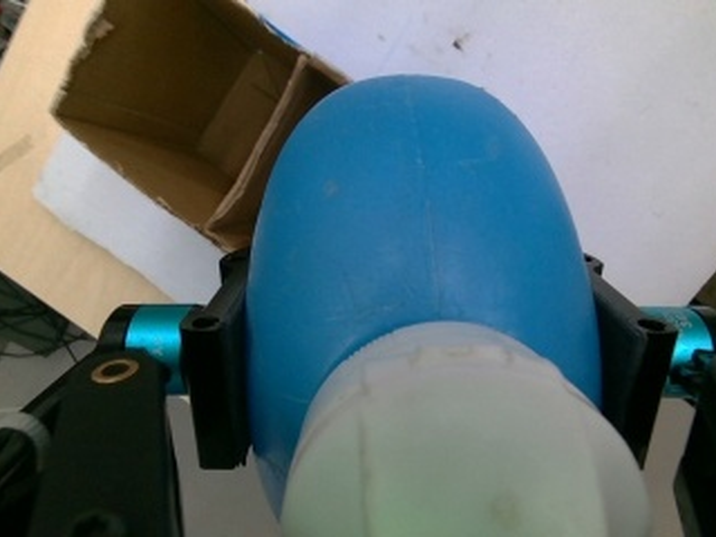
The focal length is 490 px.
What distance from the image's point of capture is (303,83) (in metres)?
0.23

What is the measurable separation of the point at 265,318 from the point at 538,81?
0.35m

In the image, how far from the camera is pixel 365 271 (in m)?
0.08

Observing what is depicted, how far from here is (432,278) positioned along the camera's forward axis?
0.257 feet

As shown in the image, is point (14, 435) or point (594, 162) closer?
point (14, 435)

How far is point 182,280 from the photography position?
0.42m

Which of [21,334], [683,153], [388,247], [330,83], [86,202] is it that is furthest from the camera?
[21,334]

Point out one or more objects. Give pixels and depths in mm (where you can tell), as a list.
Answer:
- cardboard divider [258,153]
- white cap [466,441]: 53 mm

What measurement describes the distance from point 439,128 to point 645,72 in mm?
344

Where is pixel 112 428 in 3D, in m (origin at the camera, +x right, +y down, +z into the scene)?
(-0.031, 0.020, 0.062)

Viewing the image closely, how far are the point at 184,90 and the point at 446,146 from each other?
290 mm

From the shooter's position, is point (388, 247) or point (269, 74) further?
point (269, 74)

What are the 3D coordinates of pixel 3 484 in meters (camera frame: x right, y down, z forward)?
(-0.048, 0.029, 0.066)

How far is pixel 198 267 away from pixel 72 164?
0.467ft

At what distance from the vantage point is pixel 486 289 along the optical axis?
79 mm

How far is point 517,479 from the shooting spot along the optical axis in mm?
50

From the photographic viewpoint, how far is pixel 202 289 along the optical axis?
1.383 feet

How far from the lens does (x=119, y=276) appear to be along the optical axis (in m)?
0.44
